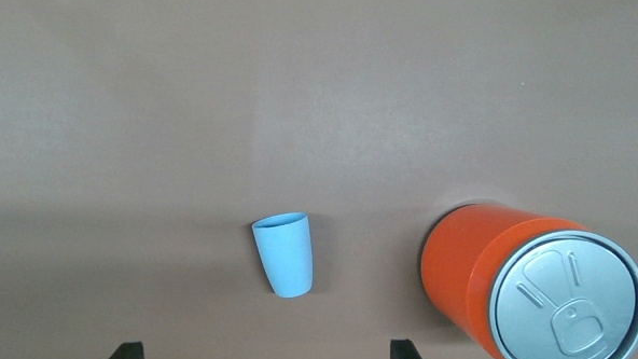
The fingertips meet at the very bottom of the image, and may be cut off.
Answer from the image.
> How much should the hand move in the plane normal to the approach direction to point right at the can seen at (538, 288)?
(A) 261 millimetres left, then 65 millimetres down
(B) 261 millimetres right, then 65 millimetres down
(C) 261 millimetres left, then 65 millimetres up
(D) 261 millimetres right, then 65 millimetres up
(B)
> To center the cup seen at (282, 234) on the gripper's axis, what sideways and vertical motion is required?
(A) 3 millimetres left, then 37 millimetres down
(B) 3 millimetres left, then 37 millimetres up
(A)
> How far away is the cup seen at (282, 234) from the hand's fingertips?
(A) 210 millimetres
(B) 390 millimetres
(B)
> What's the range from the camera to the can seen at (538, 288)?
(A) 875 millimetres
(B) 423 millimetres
(B)
